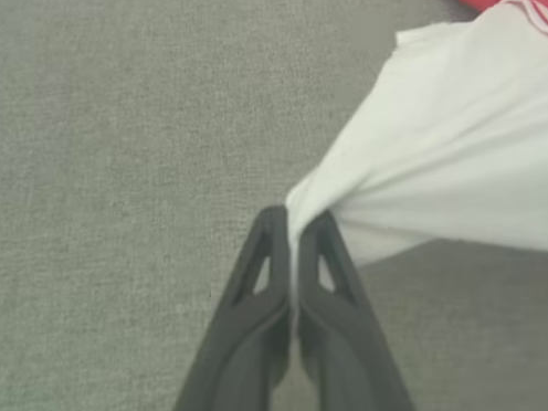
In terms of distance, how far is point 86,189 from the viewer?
237 mm

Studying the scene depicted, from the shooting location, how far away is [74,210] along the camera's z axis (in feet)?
0.760

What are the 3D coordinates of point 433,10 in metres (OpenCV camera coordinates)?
(0.088, -0.109, 0.288)

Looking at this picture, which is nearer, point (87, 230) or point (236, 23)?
point (87, 230)

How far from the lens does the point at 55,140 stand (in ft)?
0.833

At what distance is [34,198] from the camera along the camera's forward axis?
237mm

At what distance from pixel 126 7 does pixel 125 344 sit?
8.08 inches

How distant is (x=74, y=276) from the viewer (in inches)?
8.47

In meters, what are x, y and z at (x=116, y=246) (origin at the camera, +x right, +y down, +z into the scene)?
(-0.063, 0.016, 0.220)

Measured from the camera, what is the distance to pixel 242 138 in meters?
0.243

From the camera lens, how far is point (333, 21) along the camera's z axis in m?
0.289

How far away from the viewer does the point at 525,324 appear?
189 mm

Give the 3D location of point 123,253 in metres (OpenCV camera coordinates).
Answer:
(-0.060, 0.019, 0.218)

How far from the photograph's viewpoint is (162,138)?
0.248 m

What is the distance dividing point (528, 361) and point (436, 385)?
0.034 meters

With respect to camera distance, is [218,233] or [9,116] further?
[9,116]

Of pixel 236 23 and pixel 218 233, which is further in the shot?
pixel 236 23

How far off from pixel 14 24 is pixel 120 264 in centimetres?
18.5

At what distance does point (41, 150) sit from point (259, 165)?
101mm

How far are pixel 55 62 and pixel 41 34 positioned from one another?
1.19 inches

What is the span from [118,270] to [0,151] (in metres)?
0.092
